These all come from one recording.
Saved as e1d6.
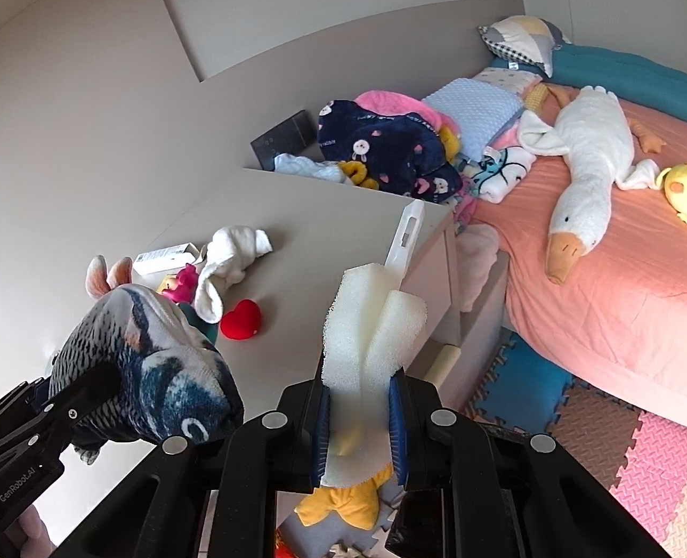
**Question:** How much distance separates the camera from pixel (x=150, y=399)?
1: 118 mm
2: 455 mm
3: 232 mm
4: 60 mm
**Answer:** 1

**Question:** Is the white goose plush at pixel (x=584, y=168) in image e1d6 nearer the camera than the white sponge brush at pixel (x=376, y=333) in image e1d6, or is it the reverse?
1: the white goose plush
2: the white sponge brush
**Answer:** 2

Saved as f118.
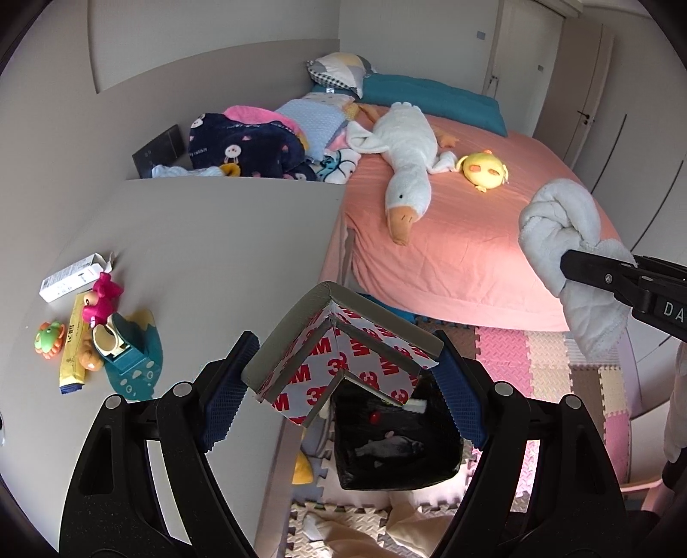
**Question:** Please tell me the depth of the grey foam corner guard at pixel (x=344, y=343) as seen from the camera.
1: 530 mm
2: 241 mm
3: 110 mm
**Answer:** 3

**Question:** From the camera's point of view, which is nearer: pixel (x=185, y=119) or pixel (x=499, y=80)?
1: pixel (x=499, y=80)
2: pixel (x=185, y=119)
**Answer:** 2

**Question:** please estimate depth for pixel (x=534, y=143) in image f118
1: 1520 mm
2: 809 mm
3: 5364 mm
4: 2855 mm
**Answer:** 1

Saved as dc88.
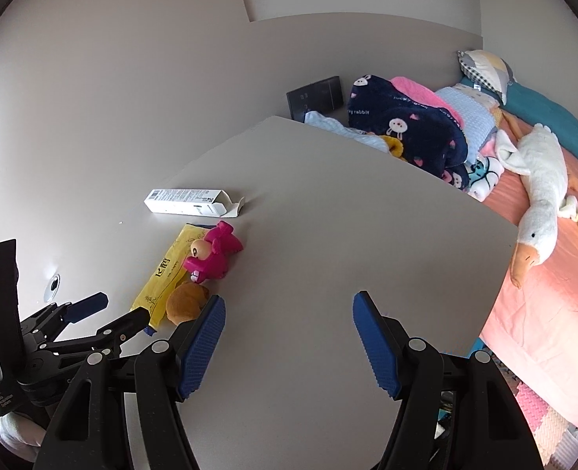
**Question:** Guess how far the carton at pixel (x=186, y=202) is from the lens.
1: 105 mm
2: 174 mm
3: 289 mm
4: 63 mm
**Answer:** 3

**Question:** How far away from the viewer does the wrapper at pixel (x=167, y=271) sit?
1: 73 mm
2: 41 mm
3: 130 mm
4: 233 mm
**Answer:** 4

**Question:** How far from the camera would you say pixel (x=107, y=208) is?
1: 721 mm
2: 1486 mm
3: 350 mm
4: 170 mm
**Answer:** 3

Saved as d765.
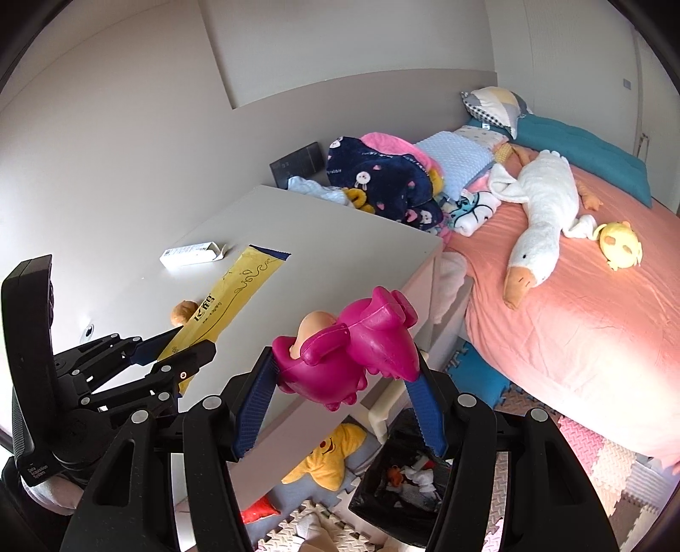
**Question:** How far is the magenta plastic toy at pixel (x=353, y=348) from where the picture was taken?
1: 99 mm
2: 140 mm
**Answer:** 1

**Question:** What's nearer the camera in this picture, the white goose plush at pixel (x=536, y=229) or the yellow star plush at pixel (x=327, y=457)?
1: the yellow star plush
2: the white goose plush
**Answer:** 2

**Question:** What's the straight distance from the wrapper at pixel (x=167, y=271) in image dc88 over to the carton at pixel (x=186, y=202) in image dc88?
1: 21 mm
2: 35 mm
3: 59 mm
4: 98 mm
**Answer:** 4

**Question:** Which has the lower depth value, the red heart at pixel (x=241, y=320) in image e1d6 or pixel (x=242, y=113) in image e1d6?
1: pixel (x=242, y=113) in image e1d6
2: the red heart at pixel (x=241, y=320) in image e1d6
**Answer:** 2

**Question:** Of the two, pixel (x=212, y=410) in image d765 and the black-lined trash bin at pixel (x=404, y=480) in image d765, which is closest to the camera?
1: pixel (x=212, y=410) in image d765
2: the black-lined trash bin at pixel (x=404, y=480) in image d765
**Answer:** 1

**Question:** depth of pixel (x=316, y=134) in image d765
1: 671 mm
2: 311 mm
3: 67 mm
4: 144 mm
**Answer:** 1

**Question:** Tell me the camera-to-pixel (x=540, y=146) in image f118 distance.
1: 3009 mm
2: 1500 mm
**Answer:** 2

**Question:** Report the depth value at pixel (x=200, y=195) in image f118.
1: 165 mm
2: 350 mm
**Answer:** 2

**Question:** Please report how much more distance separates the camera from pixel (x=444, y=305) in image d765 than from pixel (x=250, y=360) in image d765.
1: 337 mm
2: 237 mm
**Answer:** 1

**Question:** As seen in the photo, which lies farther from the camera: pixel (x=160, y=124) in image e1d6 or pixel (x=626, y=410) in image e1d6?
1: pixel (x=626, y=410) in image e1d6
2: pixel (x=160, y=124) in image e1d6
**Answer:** 1

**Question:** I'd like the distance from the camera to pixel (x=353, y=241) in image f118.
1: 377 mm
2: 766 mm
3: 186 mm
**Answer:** 2

